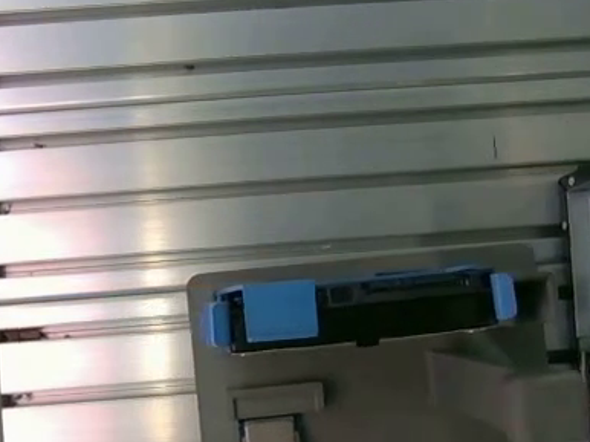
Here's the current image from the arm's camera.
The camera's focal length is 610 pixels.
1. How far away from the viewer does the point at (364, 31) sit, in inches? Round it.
16 inches
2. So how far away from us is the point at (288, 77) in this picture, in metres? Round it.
0.40 metres
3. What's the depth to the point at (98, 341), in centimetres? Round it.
36 centimetres
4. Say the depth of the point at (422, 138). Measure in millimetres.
399 millimetres
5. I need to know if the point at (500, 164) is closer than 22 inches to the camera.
Yes
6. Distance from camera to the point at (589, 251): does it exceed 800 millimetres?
No
